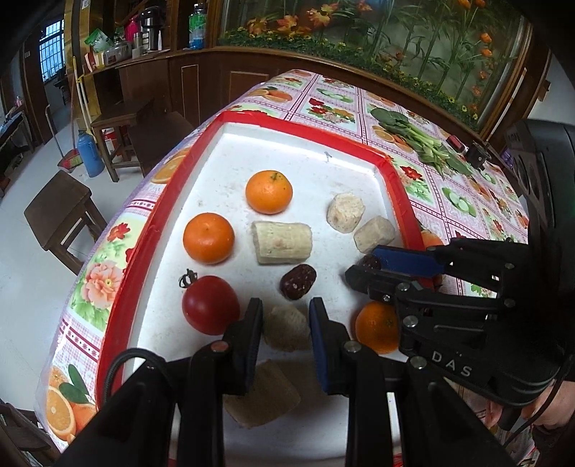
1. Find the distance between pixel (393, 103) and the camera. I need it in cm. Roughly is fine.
approx. 47 cm
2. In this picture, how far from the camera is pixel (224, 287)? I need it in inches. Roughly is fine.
approx. 5 in
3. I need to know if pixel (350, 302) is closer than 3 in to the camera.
no
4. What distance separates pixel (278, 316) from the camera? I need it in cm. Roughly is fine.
approx. 11 cm
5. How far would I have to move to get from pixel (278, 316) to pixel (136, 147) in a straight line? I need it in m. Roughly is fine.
approx. 0.88 m
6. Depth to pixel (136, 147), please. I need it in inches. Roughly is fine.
approx. 25 in
